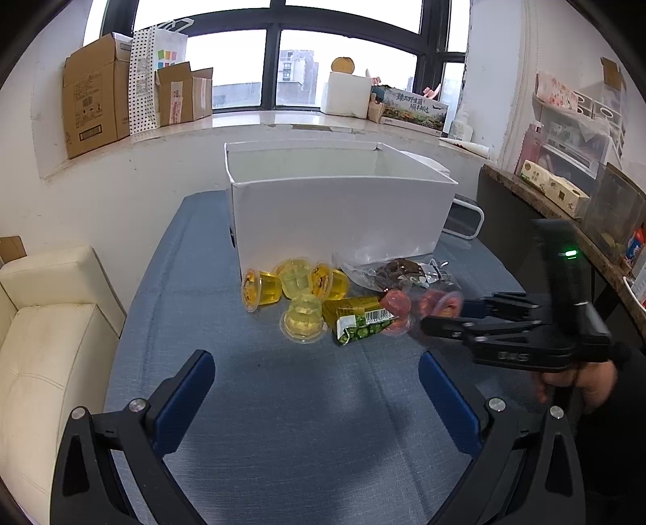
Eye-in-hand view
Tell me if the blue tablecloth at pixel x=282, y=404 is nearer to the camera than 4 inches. nope
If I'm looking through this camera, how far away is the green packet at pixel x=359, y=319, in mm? 220 millimetres
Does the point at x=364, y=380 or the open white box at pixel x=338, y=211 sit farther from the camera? the open white box at pixel x=338, y=211
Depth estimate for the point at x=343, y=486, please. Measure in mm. 130 millimetres
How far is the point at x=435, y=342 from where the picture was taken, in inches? 9.2 inches
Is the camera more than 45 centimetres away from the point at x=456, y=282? nope
